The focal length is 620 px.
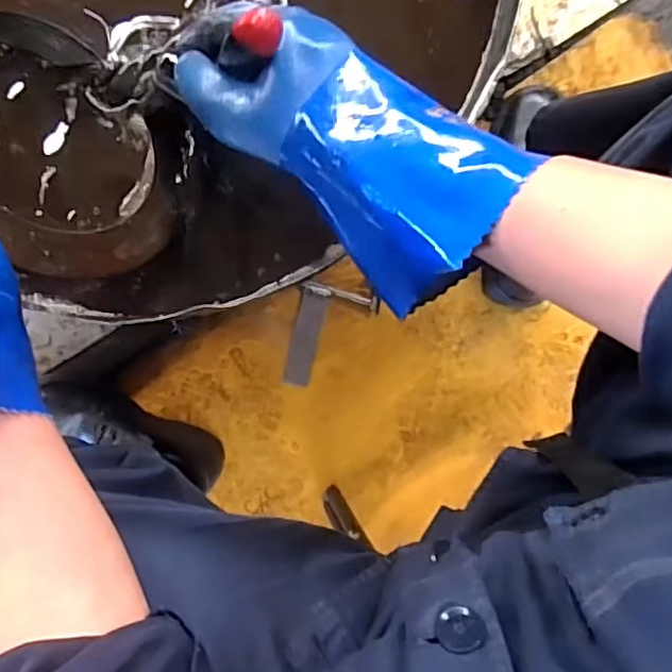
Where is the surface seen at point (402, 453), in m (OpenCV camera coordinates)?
(0.078, 0.154, 0.845)

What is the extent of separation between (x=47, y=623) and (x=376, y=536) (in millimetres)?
598

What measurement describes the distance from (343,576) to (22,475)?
24.5 cm

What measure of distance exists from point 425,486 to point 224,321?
34.2 cm

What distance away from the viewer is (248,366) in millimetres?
819

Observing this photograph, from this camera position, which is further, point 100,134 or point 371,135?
point 100,134

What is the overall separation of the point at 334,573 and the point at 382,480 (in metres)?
0.397

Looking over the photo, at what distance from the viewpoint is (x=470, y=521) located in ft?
1.436

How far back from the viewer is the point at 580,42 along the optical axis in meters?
0.823

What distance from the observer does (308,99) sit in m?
0.334

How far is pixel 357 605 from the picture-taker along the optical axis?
437 millimetres

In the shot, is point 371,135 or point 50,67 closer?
point 371,135

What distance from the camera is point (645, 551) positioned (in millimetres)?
239

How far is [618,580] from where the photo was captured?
236mm

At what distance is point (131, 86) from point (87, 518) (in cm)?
31.9

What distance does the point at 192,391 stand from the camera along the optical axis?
81.8 cm

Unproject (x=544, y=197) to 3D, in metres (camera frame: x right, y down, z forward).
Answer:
(0.091, -0.063, 0.296)

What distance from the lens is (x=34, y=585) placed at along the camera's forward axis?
286 mm

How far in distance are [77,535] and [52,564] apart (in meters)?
0.017

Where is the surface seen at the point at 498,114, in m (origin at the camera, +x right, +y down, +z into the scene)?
(0.192, -0.276, 0.801)
